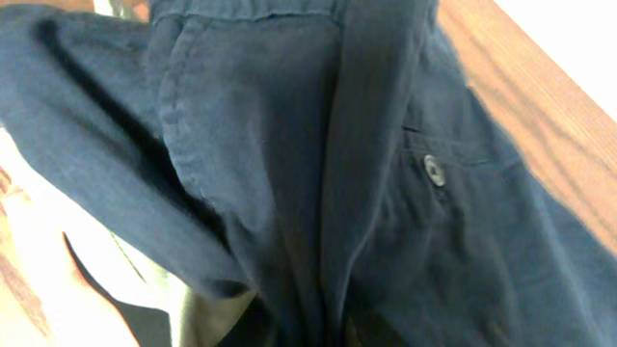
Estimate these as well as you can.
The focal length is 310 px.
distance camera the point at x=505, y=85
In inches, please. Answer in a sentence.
The point at x=505, y=85 is at a depth of 13.7 in.
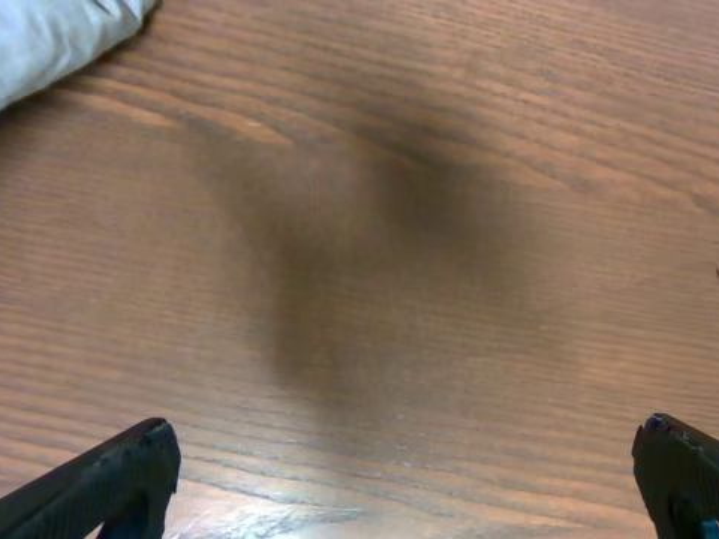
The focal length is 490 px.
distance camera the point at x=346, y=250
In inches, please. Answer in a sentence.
The point at x=346, y=250 is at a depth of 10.2 in.
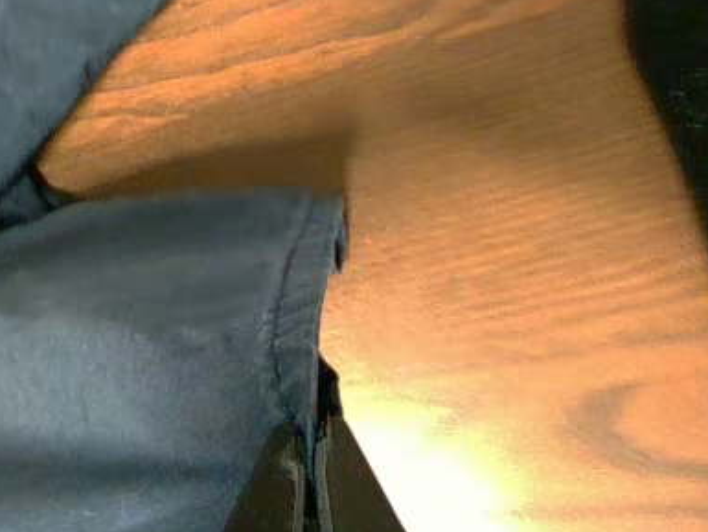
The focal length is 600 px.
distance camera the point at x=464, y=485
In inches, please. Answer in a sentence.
The point at x=464, y=485 is at a depth of 11.2 in.
